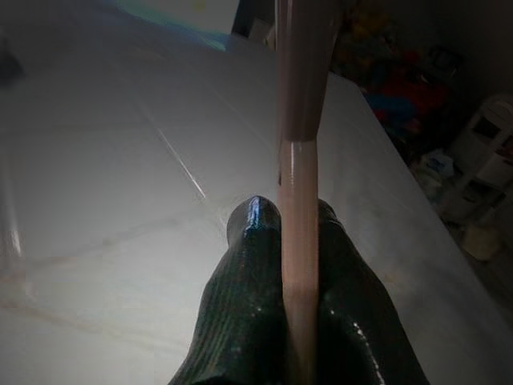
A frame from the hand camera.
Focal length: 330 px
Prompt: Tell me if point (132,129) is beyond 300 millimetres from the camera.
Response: nope

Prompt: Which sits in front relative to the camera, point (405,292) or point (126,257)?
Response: point (126,257)

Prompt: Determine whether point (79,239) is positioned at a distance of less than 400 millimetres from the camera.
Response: yep

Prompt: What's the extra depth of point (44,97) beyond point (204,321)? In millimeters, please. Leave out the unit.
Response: 182

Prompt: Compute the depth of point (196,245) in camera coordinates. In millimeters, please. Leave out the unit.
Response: 193

